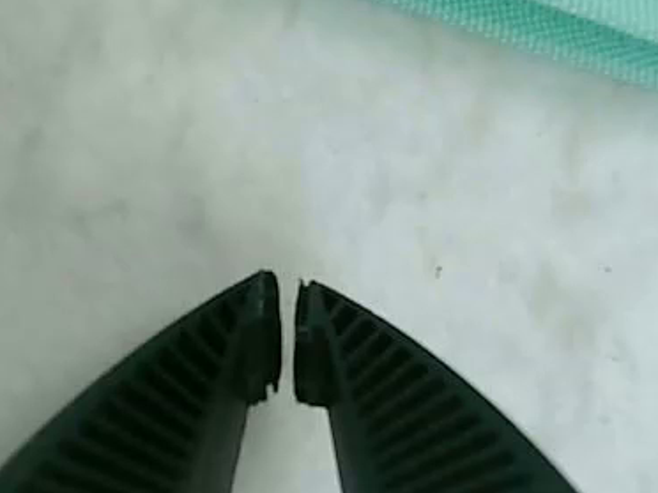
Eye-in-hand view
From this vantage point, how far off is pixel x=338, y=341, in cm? 12.1 cm
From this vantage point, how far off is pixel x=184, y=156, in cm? 16.6 cm
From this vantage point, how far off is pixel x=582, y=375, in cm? 17.2 cm
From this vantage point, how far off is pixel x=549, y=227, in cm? 17.2 cm
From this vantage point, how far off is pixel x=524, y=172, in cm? 17.2 cm
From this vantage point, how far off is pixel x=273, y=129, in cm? 16.7 cm
